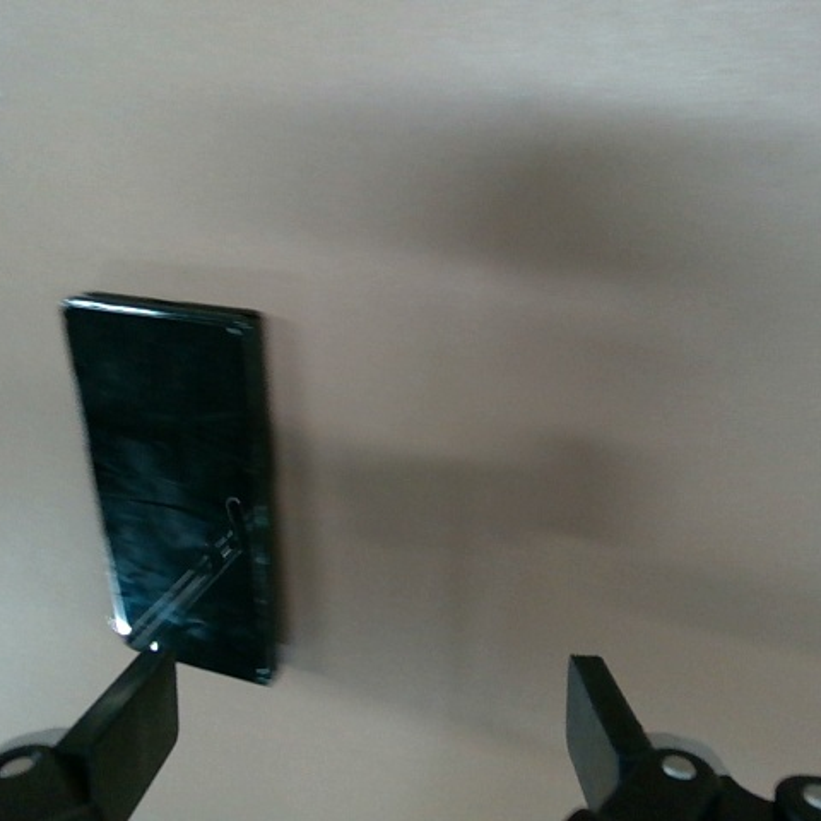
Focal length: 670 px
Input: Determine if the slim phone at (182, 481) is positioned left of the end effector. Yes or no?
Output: yes
